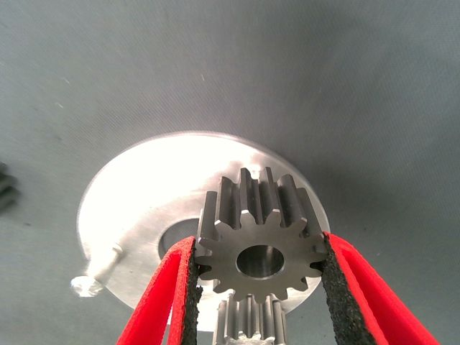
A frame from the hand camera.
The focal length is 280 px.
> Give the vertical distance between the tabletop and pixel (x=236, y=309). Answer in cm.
It's 1.8 cm up.
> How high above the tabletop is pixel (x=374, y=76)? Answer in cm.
Its height is 0.0 cm.
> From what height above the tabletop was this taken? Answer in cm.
The camera is at 12.2 cm.
